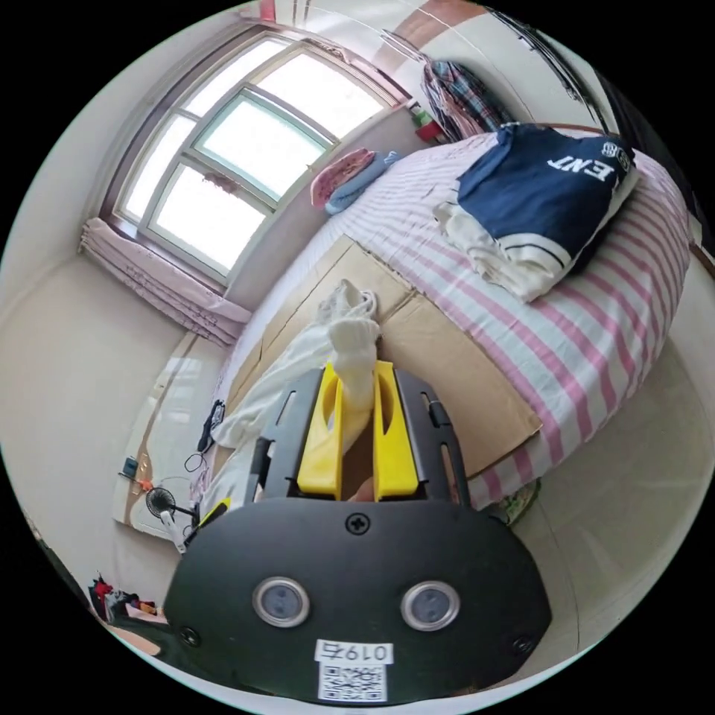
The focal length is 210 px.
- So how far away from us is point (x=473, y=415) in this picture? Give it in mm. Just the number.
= 255
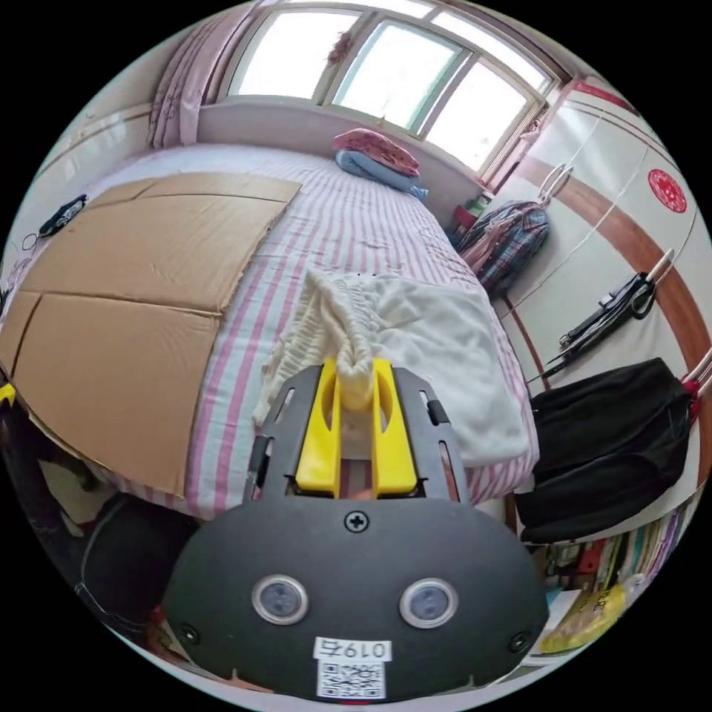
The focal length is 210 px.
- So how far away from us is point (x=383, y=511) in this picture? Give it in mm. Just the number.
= 47
